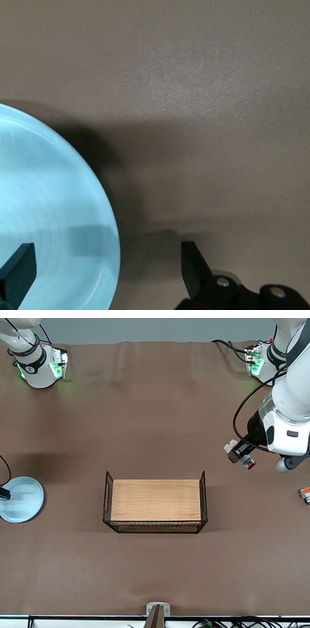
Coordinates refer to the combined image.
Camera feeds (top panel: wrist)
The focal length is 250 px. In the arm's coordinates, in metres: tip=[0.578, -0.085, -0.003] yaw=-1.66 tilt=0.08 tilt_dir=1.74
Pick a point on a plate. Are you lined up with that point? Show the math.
Plate: pixel (1, 207)
Going straight down, the gripper lands at: (108, 246)
Offset right in the image ~ -0.074 m
Offset up in the image ~ 0.026 m
Image right, in the arm's axes = (cos(yaw), sin(yaw)) = (cos(-1.66), sin(-1.66)) = (-0.089, -0.996)
Image up, in the arm's axes = (-sin(yaw), cos(yaw)) = (0.996, -0.089)
Move = offset right * image right + offset up * image up = -0.074 * (-0.089, -0.996) + 0.026 * (0.996, -0.089) = (0.032, 0.071) m
Target = tip + move = (0.578, -0.085) + (0.032, 0.071) = (0.610, -0.014) m
Distance to move = sqrt(0.032**2 + 0.071**2) = 0.078 m
Lined up (within 0.02 m)? 0.078 >= 0.02, so no
